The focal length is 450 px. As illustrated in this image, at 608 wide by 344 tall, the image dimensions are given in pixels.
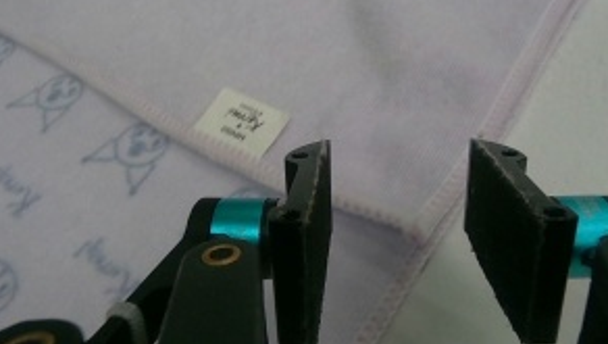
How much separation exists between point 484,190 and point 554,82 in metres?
0.08

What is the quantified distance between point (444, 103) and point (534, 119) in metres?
0.03

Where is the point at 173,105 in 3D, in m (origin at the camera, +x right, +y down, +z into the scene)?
(-0.048, -0.025, 0.175)

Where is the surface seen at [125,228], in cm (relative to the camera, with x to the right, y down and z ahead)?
(-5.5, 1.8, 14.9)

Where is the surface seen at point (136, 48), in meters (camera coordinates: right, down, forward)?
(-0.070, -0.052, 0.199)

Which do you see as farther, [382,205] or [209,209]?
[382,205]

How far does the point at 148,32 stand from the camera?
204 millimetres

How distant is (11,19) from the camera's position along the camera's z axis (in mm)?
230

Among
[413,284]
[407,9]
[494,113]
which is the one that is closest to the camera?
[413,284]

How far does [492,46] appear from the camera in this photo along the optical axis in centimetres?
16.0

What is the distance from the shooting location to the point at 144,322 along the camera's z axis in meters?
0.07

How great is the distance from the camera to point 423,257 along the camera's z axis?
12.3 cm

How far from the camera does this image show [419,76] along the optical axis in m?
0.16

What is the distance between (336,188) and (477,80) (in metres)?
0.06

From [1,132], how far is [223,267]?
0.16m

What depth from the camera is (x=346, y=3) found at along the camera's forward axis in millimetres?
189

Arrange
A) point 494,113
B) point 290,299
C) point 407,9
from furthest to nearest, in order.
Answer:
point 407,9 → point 494,113 → point 290,299

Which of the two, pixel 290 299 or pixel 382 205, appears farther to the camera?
pixel 382 205

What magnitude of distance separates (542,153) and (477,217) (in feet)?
0.18

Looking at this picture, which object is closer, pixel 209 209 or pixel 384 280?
pixel 209 209

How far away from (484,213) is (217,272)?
0.06m

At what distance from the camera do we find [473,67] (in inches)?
6.14

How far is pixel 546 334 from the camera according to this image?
7.3 centimetres
